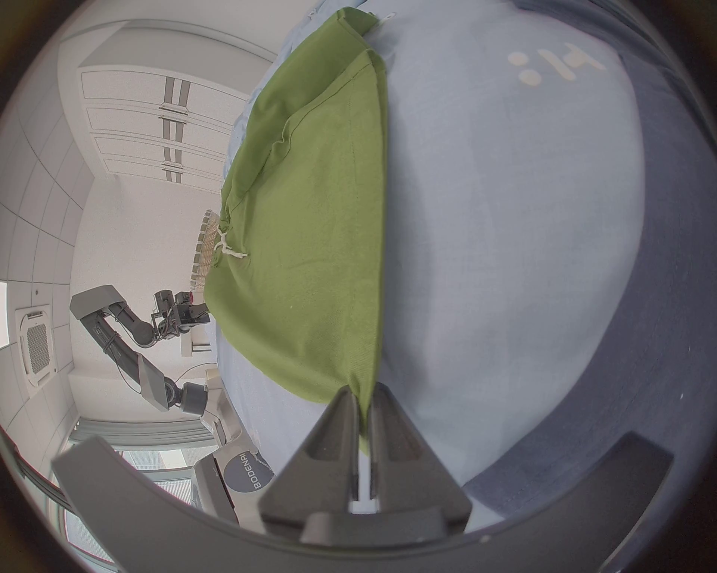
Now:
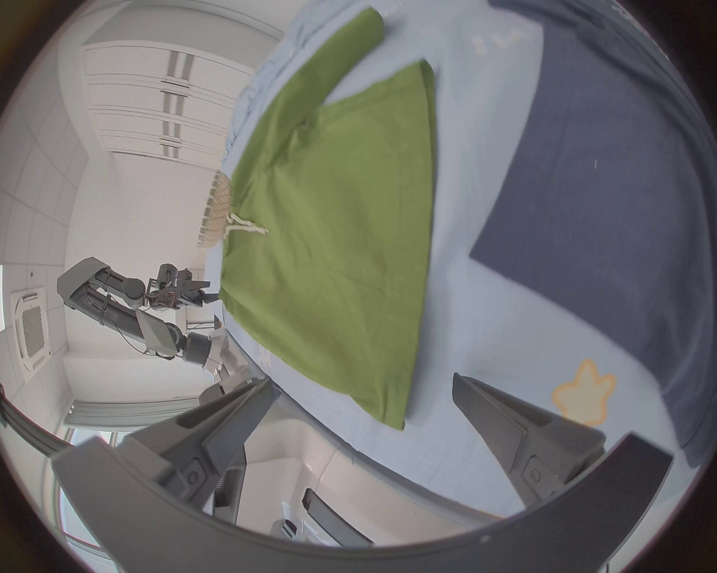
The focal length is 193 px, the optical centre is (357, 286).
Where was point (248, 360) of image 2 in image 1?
[241, 426]
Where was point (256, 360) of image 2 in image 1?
[249, 431]
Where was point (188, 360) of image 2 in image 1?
[186, 410]
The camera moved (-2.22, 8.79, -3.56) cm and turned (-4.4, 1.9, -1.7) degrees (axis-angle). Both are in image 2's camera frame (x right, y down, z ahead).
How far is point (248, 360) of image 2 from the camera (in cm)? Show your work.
Match in image 1: (241, 426)
Lens distortion: too large to triangulate
Depth ≈ 31.4 cm
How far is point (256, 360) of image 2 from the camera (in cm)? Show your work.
Match in image 1: (249, 431)
Lens distortion: too large to triangulate
Depth ≈ 29.4 cm
